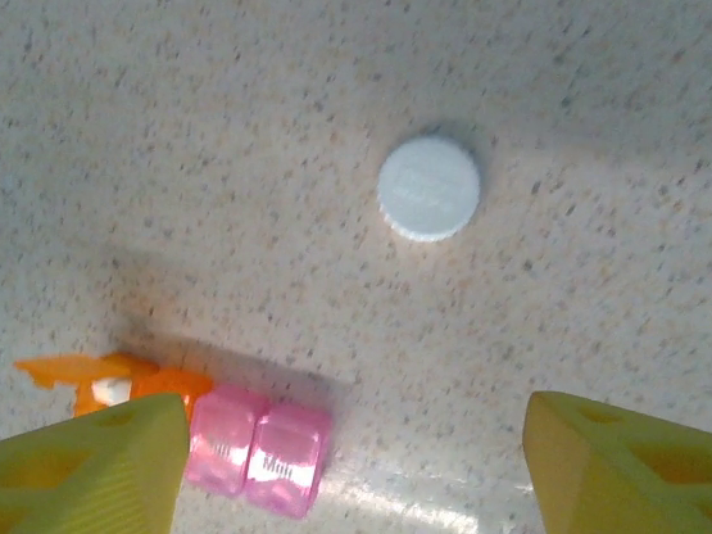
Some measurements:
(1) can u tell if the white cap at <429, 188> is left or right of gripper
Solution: Right.
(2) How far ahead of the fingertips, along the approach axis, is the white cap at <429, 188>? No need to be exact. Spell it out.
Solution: One hundred eighteen millimetres.
